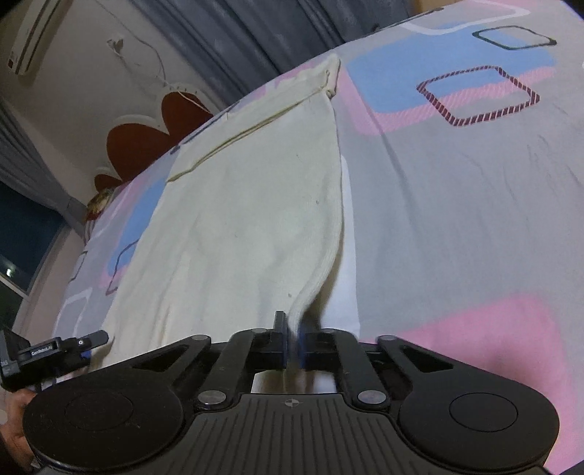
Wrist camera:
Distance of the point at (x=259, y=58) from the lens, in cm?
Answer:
112.2 cm.
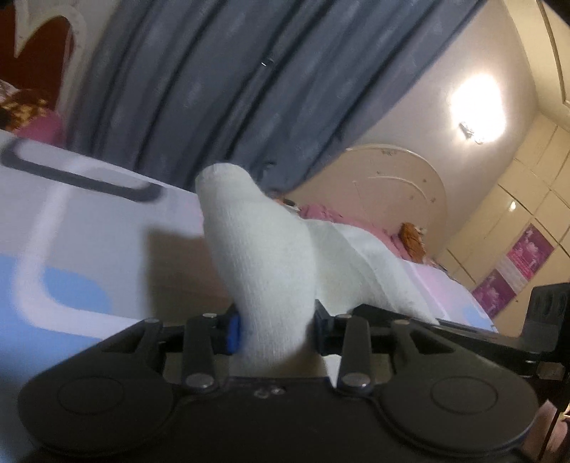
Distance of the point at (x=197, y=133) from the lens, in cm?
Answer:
107.8 cm.
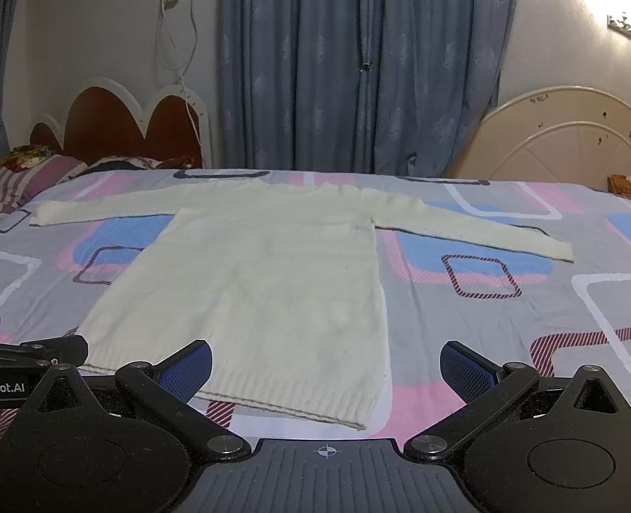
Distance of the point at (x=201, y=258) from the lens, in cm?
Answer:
54.3 cm.
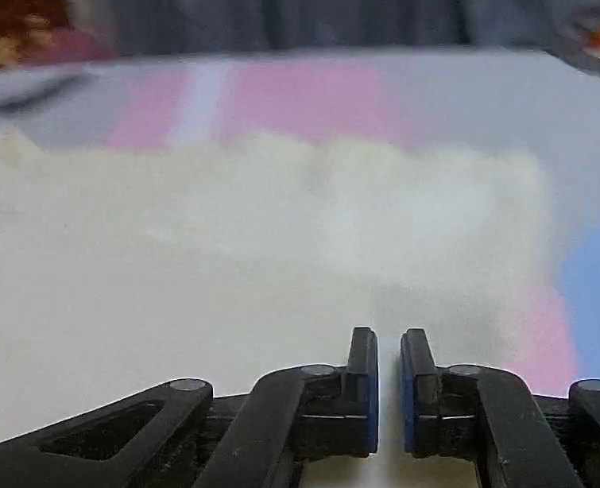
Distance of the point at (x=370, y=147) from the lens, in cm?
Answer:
27.6 cm.
